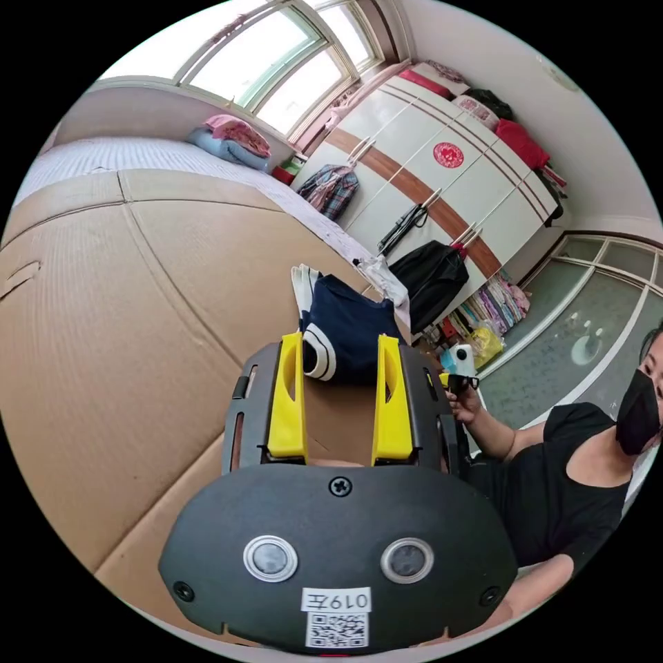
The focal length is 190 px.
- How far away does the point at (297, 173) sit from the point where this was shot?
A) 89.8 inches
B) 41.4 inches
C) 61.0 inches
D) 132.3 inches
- A
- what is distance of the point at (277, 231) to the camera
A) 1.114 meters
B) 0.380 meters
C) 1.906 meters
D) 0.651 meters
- D
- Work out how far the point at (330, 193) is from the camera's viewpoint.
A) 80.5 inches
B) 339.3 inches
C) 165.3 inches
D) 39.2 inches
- A
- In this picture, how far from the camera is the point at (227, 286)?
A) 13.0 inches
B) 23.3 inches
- A
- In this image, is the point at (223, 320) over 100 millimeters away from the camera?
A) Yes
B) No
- A
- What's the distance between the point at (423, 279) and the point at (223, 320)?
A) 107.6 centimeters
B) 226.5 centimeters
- B
